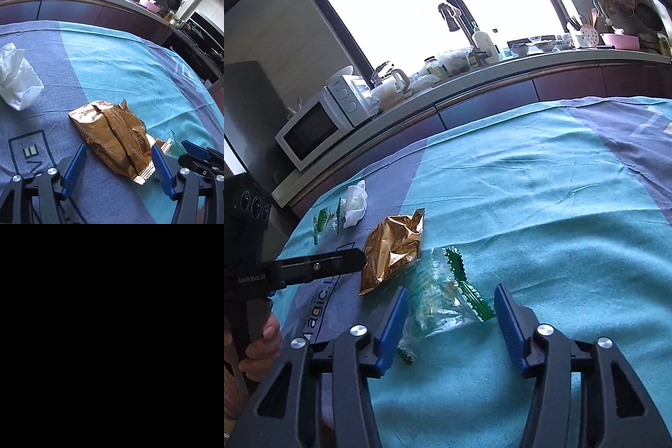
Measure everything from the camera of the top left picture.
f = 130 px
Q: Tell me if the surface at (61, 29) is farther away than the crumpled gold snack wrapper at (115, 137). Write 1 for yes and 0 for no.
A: 1
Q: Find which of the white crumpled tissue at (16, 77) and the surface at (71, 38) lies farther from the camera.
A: surface at (71, 38)
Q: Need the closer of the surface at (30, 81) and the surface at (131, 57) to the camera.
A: surface at (30, 81)
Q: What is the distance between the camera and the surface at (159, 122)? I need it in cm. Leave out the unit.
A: 19.0
